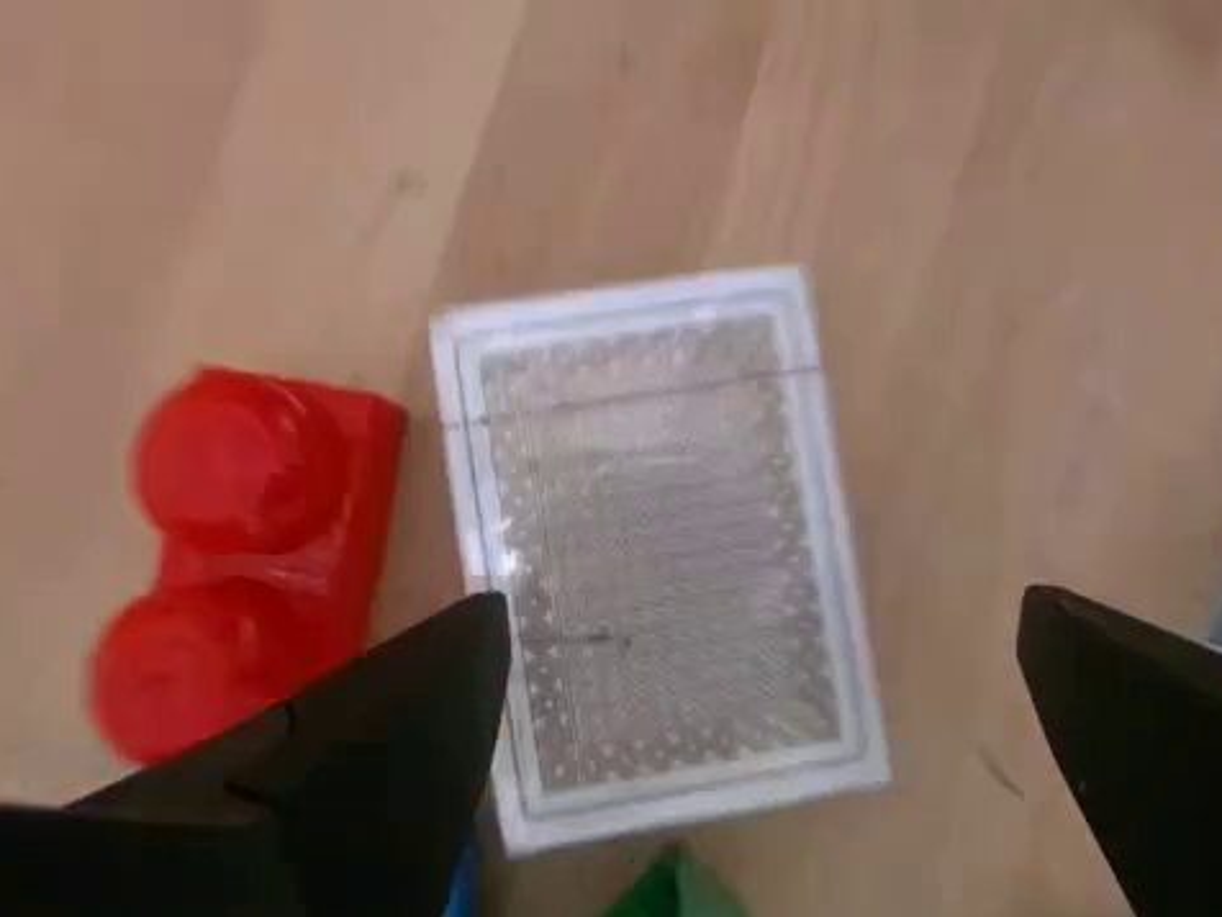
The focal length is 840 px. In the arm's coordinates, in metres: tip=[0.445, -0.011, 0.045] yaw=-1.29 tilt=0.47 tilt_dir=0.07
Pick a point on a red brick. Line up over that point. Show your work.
Red brick: pixel (242, 556)
Where the gripper would land: (721, 604)
Offset right in the image ≈ -0.072 m
Offset up in the image ≈ 0.007 m
Image right, in the arm's axes = (cos(yaw), sin(yaw)) = (cos(-1.29), sin(-1.29)) = (0.277, -0.961)
Image up, in the arm's axes = (-sin(yaw), cos(yaw)) = (0.961, 0.277)
Move = offset right × image right + offset up × image up = -0.072 × (0.277, -0.961) + 0.007 × (0.961, 0.277) = (-0.013, 0.071) m
Goal = tip + move = (0.445, -0.011) + (-0.013, 0.071) = (0.432, 0.060) m
Length of the move = √((-0.013)² + 0.071²) = 0.072 m
Already lined up (within 0.02 m)? 0.072 ≥ 0.02, so no
